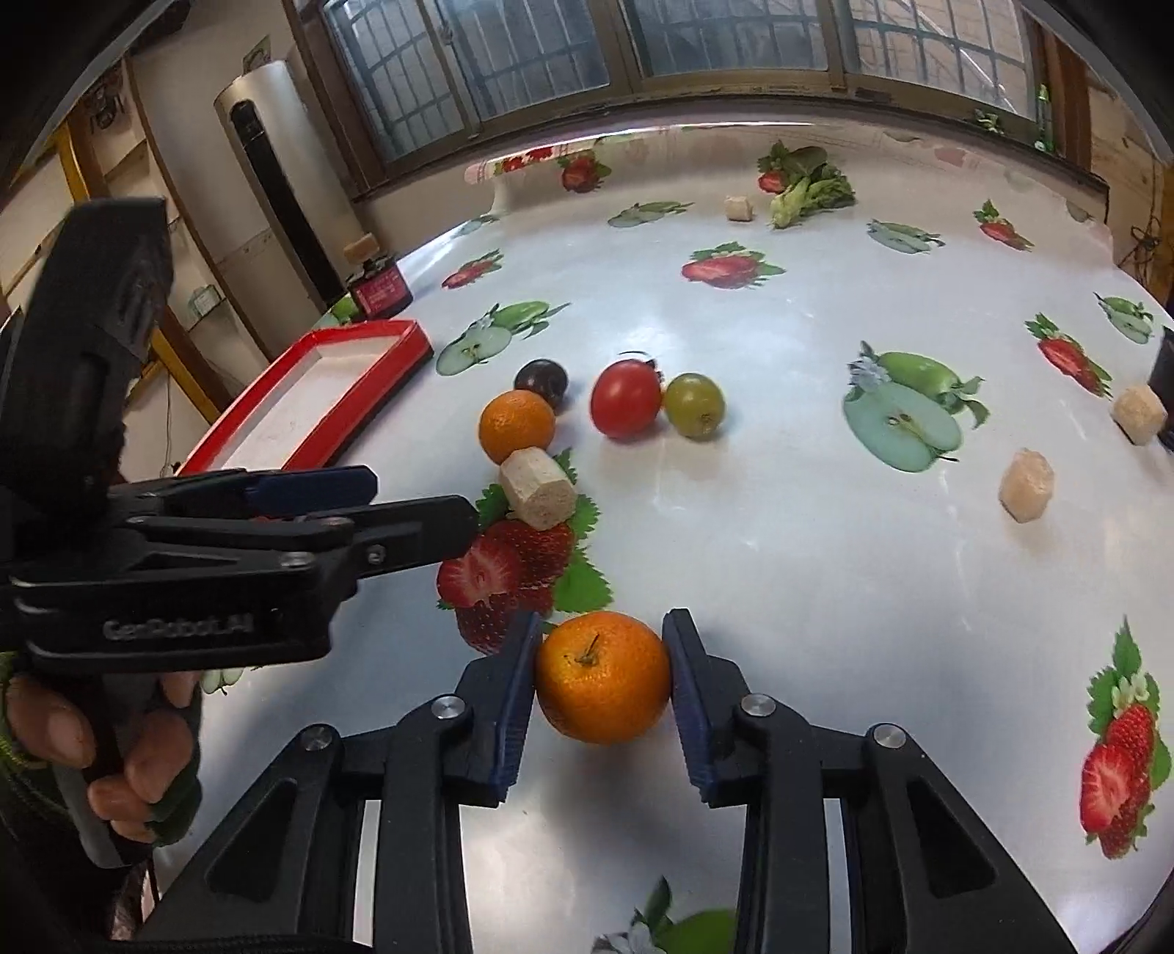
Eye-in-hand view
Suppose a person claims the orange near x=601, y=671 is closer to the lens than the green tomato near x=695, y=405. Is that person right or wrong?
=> right
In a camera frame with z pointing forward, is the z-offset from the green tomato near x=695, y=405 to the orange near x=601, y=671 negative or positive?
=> negative
